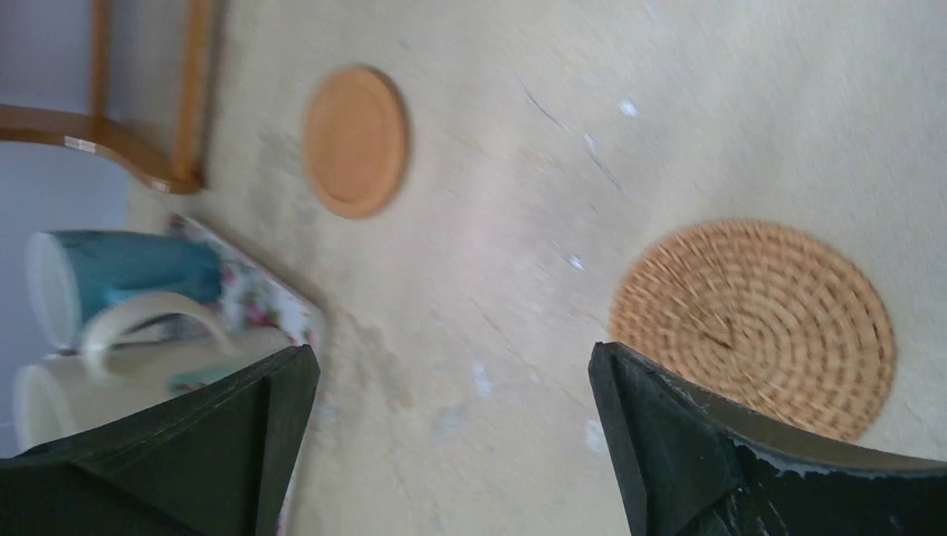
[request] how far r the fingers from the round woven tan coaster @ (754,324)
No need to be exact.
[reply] 12 cm
